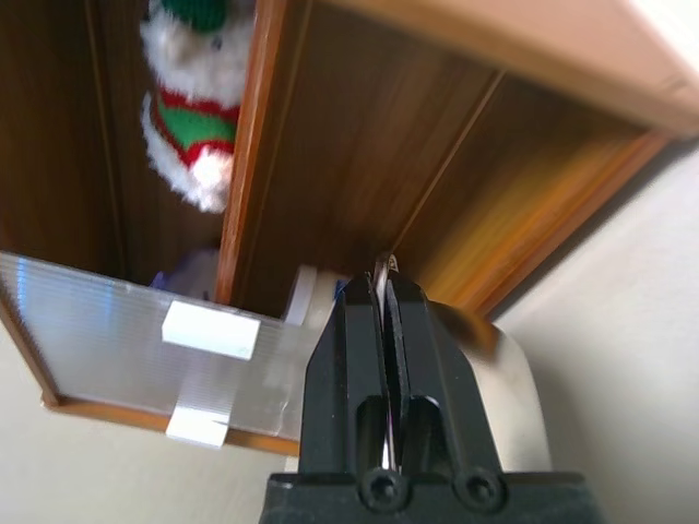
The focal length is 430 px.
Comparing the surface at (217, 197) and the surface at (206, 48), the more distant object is the surface at (217, 197).
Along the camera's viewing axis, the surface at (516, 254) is twenty-five centimetres out.
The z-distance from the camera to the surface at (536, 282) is twenty-six centimetres.
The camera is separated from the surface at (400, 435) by seven centimetres.
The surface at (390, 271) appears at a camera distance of ten centimetres.
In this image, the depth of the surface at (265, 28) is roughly seventeen centimetres.
